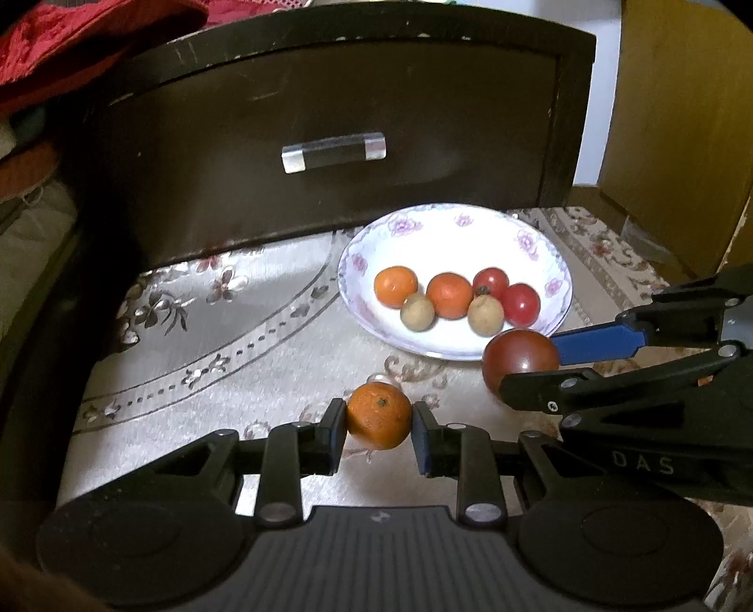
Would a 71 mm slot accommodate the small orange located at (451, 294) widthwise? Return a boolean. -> true
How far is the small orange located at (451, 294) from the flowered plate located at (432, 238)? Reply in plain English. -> About 95 mm, straight-line.
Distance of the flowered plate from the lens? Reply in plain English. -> The camera is 318 mm from the flowered plate.
